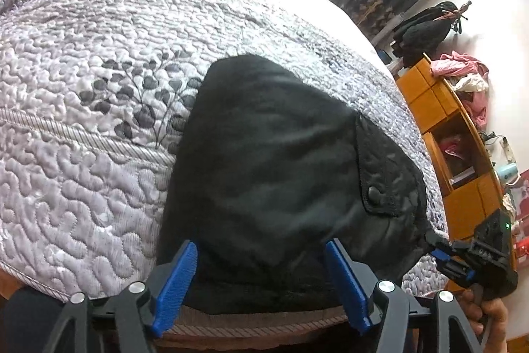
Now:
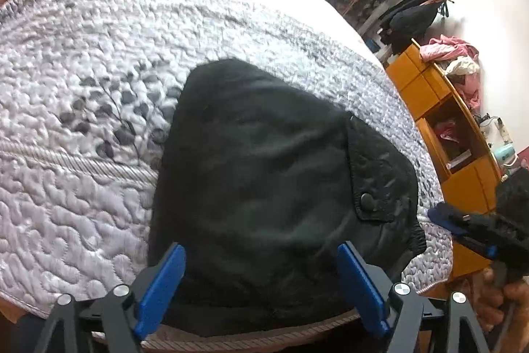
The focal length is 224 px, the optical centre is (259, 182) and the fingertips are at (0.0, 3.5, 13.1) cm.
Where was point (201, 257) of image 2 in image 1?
[214, 234]
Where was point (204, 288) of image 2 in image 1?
[217, 267]
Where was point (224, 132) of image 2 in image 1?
[241, 119]
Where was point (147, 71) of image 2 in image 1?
[169, 61]
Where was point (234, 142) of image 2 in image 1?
[250, 130]
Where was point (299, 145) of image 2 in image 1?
[312, 137]
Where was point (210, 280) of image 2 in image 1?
[223, 258]
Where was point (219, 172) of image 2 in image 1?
[236, 155]
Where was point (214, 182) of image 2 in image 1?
[231, 164]
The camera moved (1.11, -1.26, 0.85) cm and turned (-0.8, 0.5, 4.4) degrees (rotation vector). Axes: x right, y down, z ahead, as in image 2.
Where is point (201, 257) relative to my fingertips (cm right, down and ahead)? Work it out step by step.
Same point in image 1: (214, 234)
Lens distortion: too large to triangulate
Depth ≈ 13.8 cm
Right of the camera ≈ -3.9 cm
Down from the camera ≈ 4.9 cm
From the fingertips = (right, down, depth) − fingertips = (-3.9, 4.9, 13.8) − (0.0, 3.5, 13.1) = (-3.9, 1.4, 0.7) cm
Is that point where the fingertips would close? maybe
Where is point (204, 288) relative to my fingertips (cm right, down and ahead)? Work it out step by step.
Same point in image 1: (217, 267)
Lens distortion: too large to triangulate
Depth ≈ 13.2 cm
Right of the camera ≈ -3.6 cm
Down from the camera ≈ 7.0 cm
From the fingertips = (right, down, depth) − fingertips = (-3.6, 7.0, 13.2) − (0.0, 3.5, 13.1) = (-3.6, 3.5, 0.1) cm
Is that point where the fingertips would close? no
